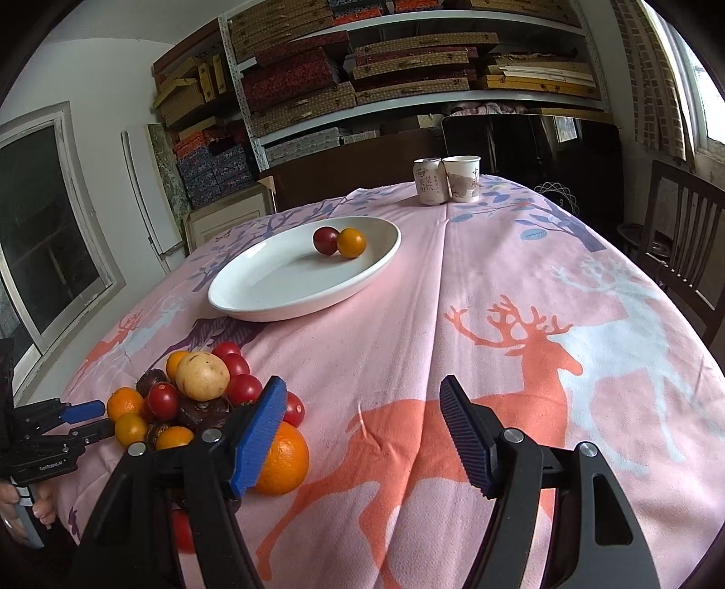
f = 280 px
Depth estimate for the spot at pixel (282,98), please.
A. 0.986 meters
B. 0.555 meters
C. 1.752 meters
A.
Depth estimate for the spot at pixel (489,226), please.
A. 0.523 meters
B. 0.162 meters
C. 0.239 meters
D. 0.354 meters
D.
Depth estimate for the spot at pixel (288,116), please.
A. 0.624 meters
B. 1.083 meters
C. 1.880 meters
B.
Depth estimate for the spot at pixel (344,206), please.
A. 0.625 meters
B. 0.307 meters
A.
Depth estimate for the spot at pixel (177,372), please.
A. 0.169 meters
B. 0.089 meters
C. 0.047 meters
A.
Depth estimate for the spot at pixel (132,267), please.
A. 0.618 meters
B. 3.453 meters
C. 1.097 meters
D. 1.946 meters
C.
